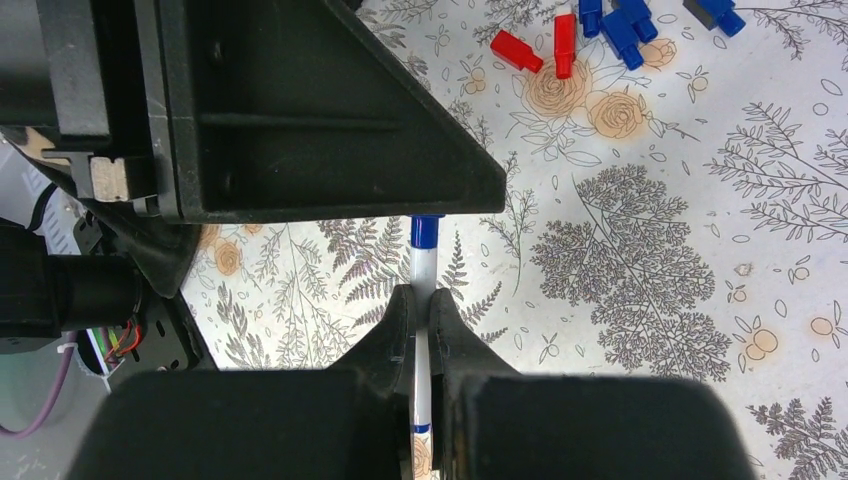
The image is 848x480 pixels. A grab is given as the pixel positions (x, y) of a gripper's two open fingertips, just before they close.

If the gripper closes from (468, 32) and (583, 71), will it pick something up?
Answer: No

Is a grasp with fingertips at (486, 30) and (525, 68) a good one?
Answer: No

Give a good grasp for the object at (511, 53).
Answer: [[502, 81], [537, 32]]

